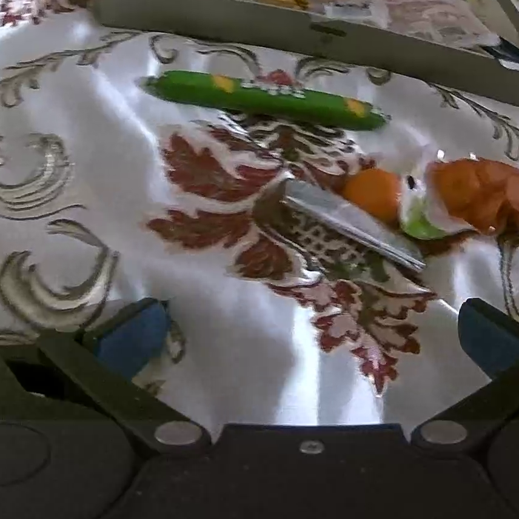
width of the orange snack @ (372, 189) in scene - 0.028 meters
the orange snack @ (372, 189)–the patterned bedspread @ (5, 184) distance - 0.179 meters
depth at the orange snack @ (372, 189) - 0.229 meters
